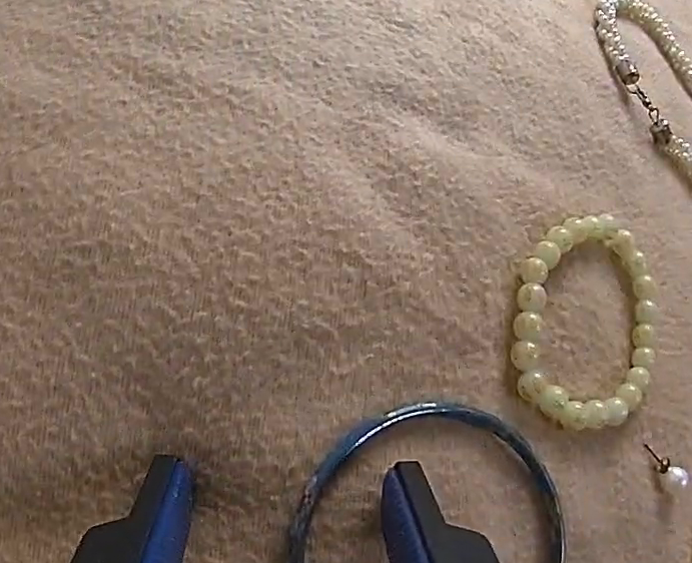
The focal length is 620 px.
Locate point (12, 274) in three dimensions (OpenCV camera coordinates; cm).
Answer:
(-6.8, -0.2, 11.3)

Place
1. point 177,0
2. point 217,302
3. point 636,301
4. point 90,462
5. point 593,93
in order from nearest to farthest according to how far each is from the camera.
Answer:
1. point 90,462
2. point 217,302
3. point 177,0
4. point 636,301
5. point 593,93

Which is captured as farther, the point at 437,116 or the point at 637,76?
the point at 637,76

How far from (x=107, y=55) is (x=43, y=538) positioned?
0.113 m

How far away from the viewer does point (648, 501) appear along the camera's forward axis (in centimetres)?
15.4

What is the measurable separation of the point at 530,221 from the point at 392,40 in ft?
0.218

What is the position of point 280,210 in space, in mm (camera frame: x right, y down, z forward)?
(-15, -16, 141)

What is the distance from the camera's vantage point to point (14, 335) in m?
0.110

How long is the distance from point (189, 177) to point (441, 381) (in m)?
0.074

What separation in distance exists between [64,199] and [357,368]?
7.4 centimetres

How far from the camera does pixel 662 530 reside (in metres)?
0.153

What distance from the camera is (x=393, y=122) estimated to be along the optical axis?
16.3 centimetres

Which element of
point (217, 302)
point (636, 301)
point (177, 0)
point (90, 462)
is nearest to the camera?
point (90, 462)

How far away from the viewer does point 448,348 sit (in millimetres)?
145

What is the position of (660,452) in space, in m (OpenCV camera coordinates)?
(0.094, 0.048, 0.161)

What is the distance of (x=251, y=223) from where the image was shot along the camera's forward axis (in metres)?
0.137

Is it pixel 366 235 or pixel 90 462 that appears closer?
pixel 90 462

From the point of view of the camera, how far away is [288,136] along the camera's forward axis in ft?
0.488

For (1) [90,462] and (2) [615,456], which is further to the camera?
(2) [615,456]

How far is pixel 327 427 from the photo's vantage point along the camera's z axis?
128 millimetres

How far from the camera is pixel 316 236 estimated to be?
0.142 m

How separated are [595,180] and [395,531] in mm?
135

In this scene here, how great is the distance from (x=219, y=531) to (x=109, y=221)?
68mm
